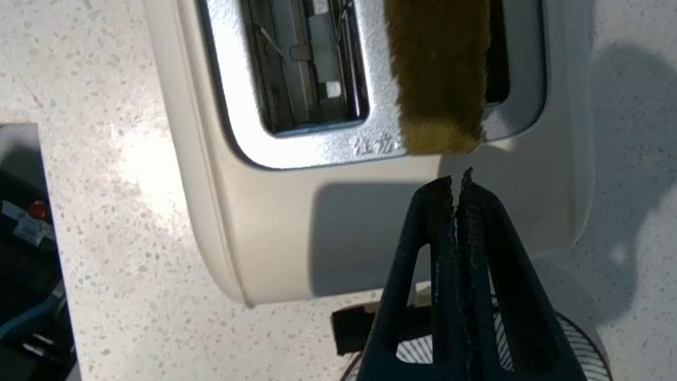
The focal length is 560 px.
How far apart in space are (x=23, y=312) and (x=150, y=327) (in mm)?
725

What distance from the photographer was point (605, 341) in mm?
354

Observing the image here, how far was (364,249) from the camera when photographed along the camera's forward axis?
16.8cm

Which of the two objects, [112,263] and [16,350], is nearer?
[112,263]

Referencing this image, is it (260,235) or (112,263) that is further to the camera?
(112,263)

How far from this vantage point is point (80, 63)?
30.5cm

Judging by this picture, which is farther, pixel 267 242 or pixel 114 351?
pixel 114 351

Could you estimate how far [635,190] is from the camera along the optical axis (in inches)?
13.32

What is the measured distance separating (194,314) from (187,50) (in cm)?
21.6

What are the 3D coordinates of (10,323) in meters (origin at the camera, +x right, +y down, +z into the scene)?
(-0.504, 0.207, 0.900)

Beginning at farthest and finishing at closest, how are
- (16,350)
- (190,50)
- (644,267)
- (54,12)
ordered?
(16,350)
(644,267)
(54,12)
(190,50)

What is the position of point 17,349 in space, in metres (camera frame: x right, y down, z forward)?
(-0.579, 0.291, 1.053)

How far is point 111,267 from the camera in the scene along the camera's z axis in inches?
12.97

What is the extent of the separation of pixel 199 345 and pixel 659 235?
30.1 centimetres

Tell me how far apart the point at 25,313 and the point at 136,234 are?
29.20 inches

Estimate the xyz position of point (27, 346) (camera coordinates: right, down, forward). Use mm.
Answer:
(-568, 289, 1063)

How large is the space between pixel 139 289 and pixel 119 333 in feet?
0.099

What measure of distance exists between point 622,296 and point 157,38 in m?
0.324

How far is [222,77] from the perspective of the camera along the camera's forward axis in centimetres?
16.2

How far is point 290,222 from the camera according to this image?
16.4 cm

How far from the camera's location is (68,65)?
0.999 ft

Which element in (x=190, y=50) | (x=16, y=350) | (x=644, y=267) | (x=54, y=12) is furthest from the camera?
(x=16, y=350)

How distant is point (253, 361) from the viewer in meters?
0.343
